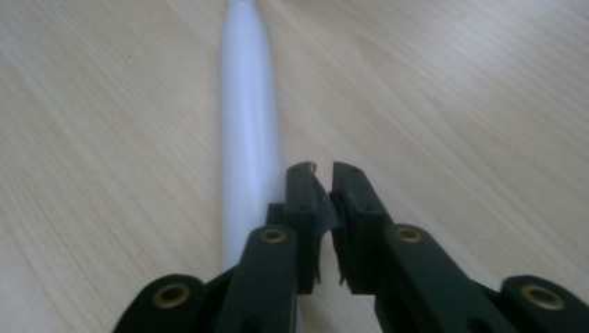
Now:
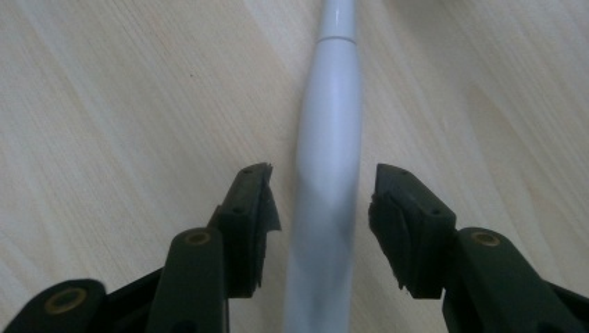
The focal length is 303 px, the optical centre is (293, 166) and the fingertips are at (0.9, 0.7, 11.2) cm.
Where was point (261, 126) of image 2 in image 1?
[191, 83]
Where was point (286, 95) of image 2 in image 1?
[211, 59]
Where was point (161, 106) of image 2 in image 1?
[101, 79]
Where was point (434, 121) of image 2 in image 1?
[339, 65]
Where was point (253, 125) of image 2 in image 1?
[184, 83]
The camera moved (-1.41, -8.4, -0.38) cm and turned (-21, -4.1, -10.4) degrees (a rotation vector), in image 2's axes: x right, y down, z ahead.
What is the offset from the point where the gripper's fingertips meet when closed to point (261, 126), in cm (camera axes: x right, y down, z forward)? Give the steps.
Same point in image 1: (191, 83)
Lens distortion: small
With the camera's turn undone = (191, 83) rotated by (21, 4.1, 10.4) degrees = (227, -73)
Parallax in y = -73 - 126 = -199 px
Pixels from centre = -73 - 166 = -239 px
Depth = (focal length * move down - pixels from centre * move ahead) / parallax = (303 * (-8.4) - (-239) * (-0.38)) / (-199) = (-2545.2 - 90.82) / (-199) = -2636.02 / (-199) = 13.2 cm
Right of the camera = (x - centre x) * depth / focal length = (261 - 293) * 13.2 / 303 = -1.4 cm
Down from the camera = (y - centre y) * depth / focal length = (126 - 166) * 13.2 / 303 = -1.7 cm
From the fingertips = (right, down, depth) - fingertips = (-1.4, -1.7, 13.2) - (0.9, 0.7, 11.2) = (-2.3, -2.4, 2.0) cm
Between the fingers? no
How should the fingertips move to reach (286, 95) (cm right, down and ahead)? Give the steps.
Same point in image 1: (211, 59)
Lens distortion: small
With the camera's turn undone = (211, 59) rotated by (21, 4.1, 10.4) degrees = (254, -104)
Parallax in y = -104 - 95 = -199 px
Pixels from centre = -104 - 166 = -270 px
Depth = (focal length * move down - pixels from centre * move ahead) / parallax = (303 * (-8.4) - (-270) * (-0.38)) / (-199) = (-2545.2 - 102.6) / (-199) = -2647.8 / (-199) = 13.3 cm
Right of the camera = (x - centre x) * depth / focal length = (286 - 293) * 13.3 / 303 = -0.3 cm
Down from the camera = (y - centre y) * depth / focal length = (95 - 166) * 13.3 / 303 = -3.1 cm
From the fingertips = (right, down, depth) - fingertips = (-0.3, -3.1, 13.3) - (0.9, 0.7, 11.2) = (-1.2, -3.8, 2.1) cm
Between the fingers? no
